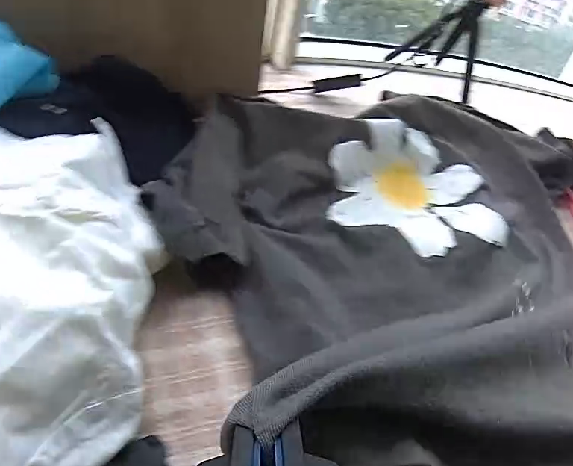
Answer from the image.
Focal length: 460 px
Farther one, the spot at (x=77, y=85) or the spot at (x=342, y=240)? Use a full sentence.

Comparing how far the spot at (x=77, y=85) and the spot at (x=342, y=240) are from the camera, the farther is the spot at (x=342, y=240).

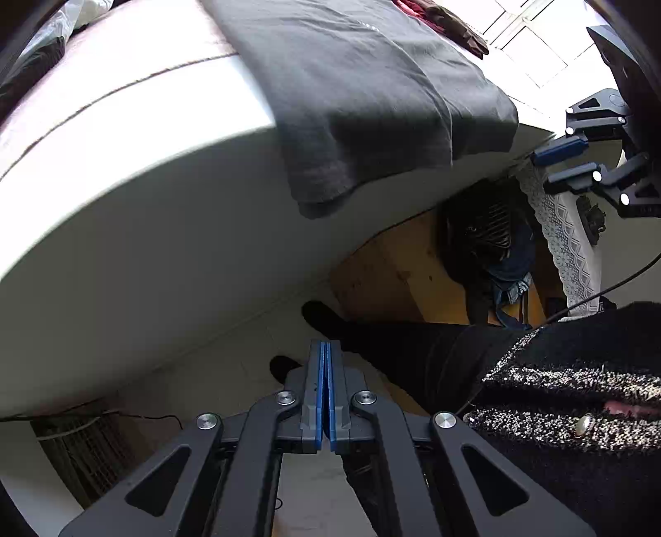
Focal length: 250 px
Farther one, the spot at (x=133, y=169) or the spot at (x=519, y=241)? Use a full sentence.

Comparing how far the spot at (x=133, y=169) and the spot at (x=519, y=241) are from the camera, the farther is the spot at (x=519, y=241).

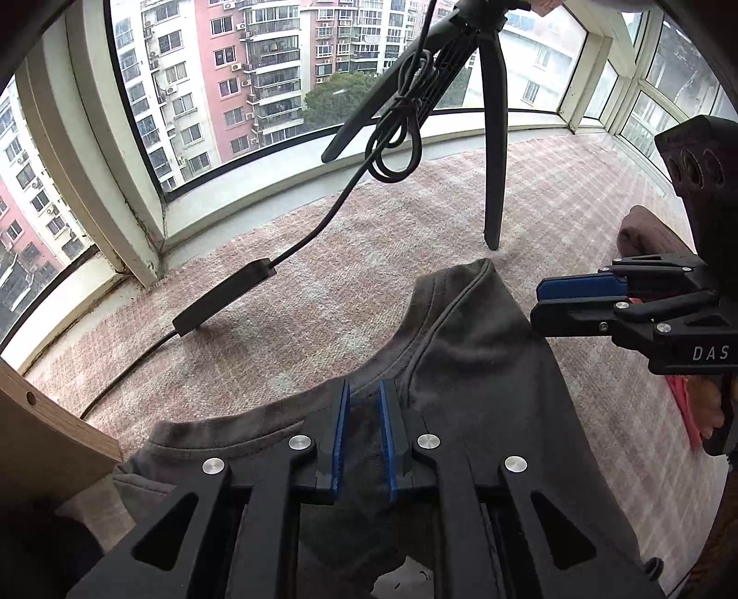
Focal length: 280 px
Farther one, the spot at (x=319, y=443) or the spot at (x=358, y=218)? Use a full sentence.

Comparing how far the spot at (x=319, y=443) and the spot at (x=358, y=218) are from the camera, the farther is the spot at (x=358, y=218).

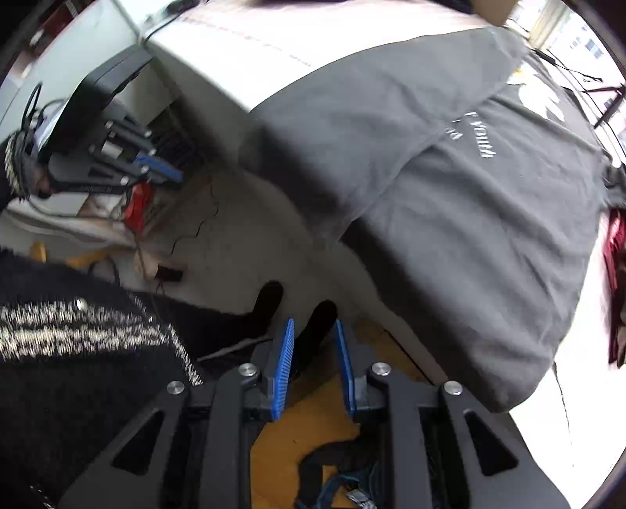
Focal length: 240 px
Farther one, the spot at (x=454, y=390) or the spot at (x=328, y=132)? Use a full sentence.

Comparing how far the spot at (x=454, y=390) and the spot at (x=328, y=132) are from the camera, the farther is the spot at (x=328, y=132).

